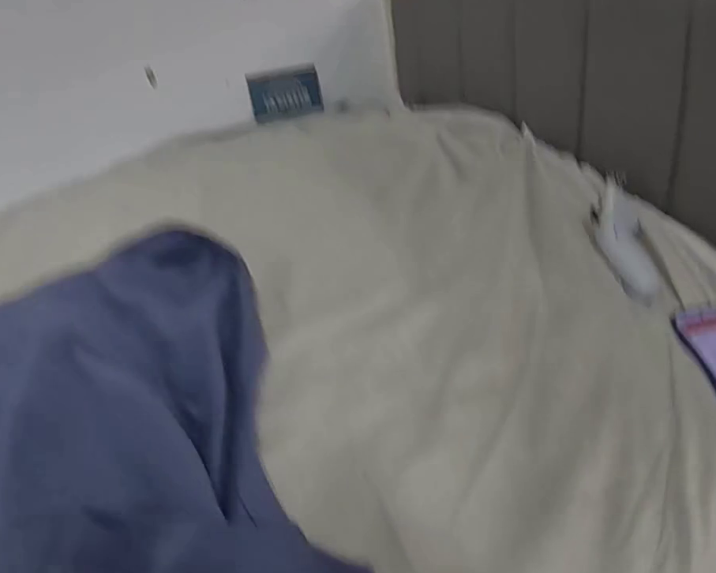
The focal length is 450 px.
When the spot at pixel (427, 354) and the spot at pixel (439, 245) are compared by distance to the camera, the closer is the spot at pixel (427, 354).
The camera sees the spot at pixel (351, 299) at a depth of 373 millimetres.
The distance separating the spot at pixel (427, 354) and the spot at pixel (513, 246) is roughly 175 millimetres.
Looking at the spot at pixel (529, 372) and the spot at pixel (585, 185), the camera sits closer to the spot at pixel (529, 372).
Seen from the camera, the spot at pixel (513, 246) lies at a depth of 431 millimetres.
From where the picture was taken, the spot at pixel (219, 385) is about 279 millimetres away.
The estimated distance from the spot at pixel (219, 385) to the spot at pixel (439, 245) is 252 millimetres.
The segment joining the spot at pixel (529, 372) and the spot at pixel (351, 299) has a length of 151 millimetres.
